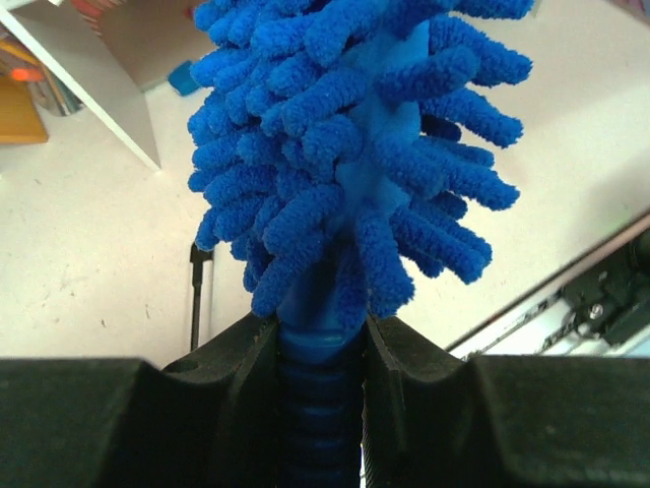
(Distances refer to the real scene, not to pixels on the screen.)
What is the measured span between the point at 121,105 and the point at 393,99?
509mm

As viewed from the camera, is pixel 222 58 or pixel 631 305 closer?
pixel 222 58

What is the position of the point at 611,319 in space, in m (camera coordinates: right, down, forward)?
(0.274, 0.073, 0.378)

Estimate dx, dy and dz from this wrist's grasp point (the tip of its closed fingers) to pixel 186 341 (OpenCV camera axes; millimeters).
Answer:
(-152, 90, 291)

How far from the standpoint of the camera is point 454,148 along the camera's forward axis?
9.8 cm

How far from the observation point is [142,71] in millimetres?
609

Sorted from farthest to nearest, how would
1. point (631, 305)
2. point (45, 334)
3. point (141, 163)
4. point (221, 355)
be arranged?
point (141, 163) → point (45, 334) → point (631, 305) → point (221, 355)

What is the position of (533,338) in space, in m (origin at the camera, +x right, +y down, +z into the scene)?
(0.205, 0.093, 0.390)

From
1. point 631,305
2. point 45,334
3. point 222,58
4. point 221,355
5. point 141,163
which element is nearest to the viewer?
point 221,355

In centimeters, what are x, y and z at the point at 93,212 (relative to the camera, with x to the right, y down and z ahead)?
(-31.1, -4.1, 53.2)

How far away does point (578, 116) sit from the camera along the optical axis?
1.564 ft

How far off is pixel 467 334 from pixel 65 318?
0.464 m

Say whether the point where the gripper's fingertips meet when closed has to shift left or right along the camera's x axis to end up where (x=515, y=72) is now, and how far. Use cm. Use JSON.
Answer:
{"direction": "right", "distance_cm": 4.3}

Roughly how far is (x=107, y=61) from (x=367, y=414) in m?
0.565

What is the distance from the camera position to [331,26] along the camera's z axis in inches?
3.06

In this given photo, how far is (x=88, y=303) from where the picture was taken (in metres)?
0.481

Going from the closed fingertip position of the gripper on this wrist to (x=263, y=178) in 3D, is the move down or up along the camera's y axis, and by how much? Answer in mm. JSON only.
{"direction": "up", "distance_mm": 34}

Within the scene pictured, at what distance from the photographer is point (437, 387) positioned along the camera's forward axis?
4.4 cm

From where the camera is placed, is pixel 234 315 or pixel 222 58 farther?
pixel 234 315

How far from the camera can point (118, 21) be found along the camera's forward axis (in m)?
0.662

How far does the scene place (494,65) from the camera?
87mm

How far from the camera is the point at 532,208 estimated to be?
0.441m

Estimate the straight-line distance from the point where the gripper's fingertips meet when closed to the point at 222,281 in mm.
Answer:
338

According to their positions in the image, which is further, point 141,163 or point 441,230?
point 141,163

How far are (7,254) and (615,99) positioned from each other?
801 millimetres

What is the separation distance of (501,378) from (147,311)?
0.489 metres

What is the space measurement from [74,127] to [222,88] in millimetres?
626
